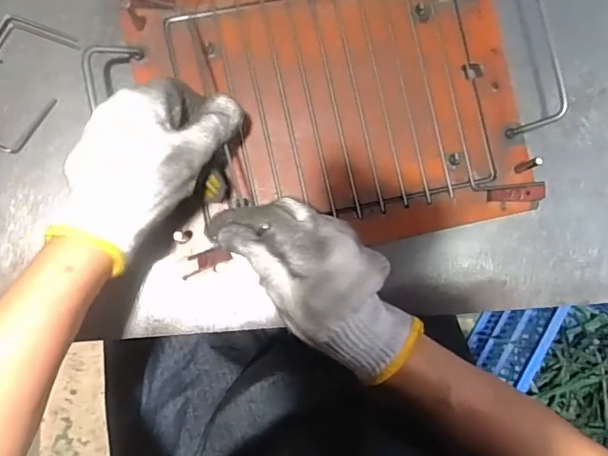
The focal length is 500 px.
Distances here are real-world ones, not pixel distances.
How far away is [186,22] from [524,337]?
0.814m

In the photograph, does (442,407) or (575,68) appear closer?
(442,407)

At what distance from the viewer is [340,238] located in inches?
12.24

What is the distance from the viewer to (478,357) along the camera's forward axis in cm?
102.2

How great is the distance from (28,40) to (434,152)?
13.51 inches

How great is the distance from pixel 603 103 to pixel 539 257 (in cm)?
15.1

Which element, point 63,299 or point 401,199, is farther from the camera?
point 401,199

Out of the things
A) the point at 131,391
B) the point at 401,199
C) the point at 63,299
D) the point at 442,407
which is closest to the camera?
the point at 63,299

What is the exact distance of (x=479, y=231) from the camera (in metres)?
0.422

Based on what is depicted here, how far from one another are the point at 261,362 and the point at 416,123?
0.296 m

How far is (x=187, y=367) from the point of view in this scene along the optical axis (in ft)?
1.773

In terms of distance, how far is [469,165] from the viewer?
417 mm

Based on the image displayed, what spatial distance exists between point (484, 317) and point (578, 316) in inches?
8.42

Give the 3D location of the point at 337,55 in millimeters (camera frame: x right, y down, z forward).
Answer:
(28, -143, 417)

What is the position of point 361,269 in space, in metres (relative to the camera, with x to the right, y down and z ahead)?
(0.037, 0.026, 0.312)

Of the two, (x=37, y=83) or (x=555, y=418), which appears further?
(x=37, y=83)

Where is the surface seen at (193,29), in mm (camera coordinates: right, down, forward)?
(-88, -159, 410)

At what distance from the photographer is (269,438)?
42.3 cm

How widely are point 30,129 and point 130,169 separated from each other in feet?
0.541

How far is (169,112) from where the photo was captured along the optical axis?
32.8 cm

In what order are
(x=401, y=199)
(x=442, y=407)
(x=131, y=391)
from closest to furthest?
(x=442, y=407) → (x=401, y=199) → (x=131, y=391)

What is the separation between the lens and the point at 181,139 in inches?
12.54

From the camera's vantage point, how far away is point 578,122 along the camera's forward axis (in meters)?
0.432
